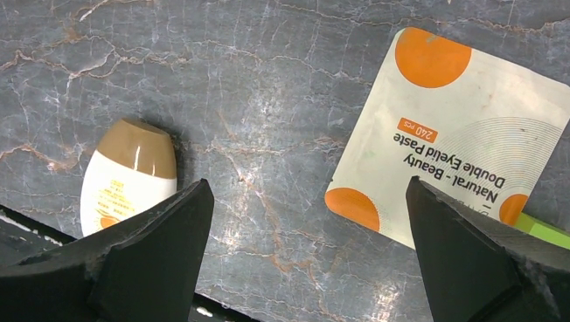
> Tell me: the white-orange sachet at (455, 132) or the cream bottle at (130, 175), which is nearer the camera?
the white-orange sachet
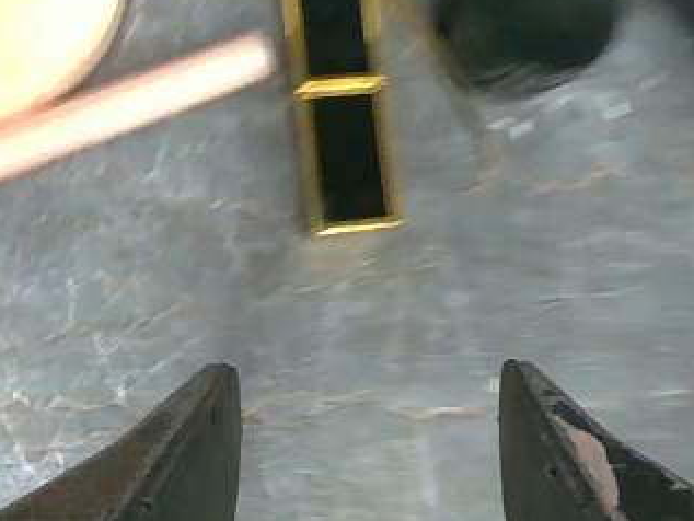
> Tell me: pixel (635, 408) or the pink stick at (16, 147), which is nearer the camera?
the pink stick at (16, 147)
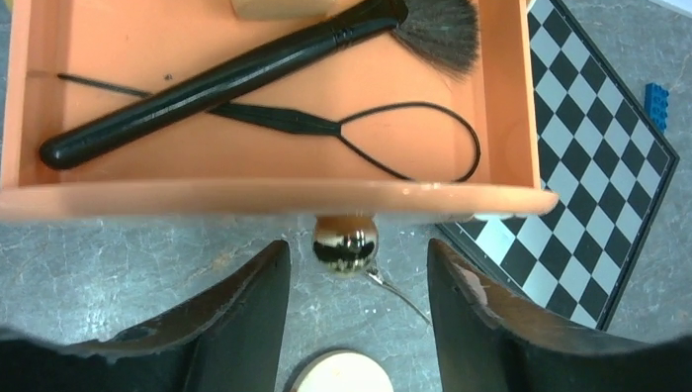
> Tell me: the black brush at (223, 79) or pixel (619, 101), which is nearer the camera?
the black brush at (223, 79)
